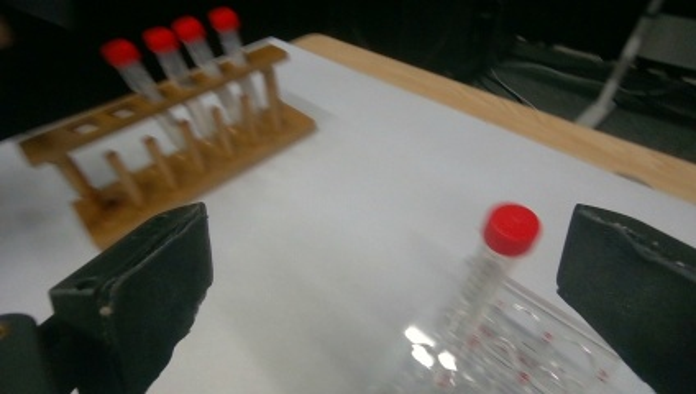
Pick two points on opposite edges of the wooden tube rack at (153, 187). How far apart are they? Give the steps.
Physical span ≈ 19.9 cm
Edges: (74, 189), (278, 94)
Span in pixels = sqrt((278 - 74)^2 + (189 - 94)^2) = 225 px
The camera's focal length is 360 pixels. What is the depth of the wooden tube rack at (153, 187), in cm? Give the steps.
Depth = focal length * physical span / span in pixels = 360 * 19.9 / 225 = 31.8 cm
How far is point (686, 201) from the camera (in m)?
0.338
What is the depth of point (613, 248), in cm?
7.1
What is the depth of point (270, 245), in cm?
29.8
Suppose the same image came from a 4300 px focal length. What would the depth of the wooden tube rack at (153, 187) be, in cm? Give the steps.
Depth = focal length * physical span / span in pixels = 4300 * 19.9 / 225 = 380.3 cm
